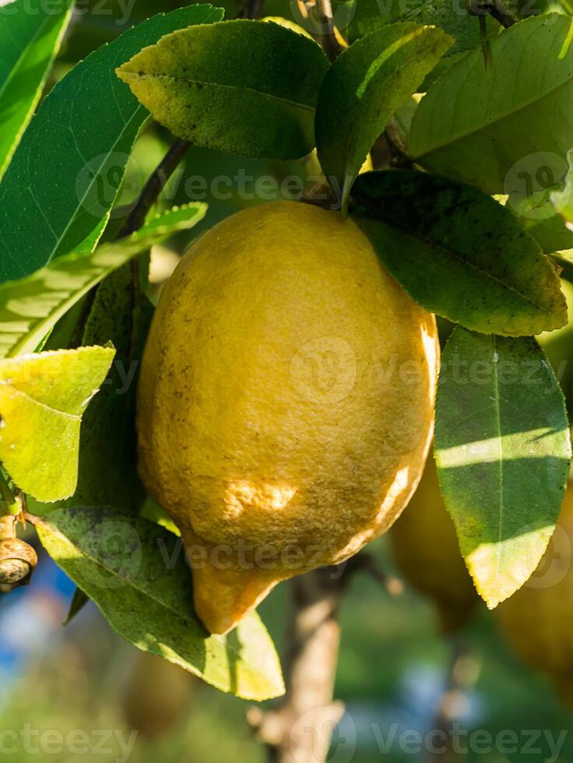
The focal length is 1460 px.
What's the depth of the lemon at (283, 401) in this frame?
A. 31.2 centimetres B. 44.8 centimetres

A. 31.2 centimetres

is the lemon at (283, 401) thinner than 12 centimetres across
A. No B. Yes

B. Yes

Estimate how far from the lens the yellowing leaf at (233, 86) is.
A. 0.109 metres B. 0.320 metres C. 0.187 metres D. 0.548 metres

B. 0.320 metres

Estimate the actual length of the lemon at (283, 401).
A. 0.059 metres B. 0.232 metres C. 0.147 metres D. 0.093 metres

D. 0.093 metres

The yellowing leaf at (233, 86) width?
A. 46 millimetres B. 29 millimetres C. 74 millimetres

B. 29 millimetres

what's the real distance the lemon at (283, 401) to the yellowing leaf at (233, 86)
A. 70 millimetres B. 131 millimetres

A. 70 millimetres

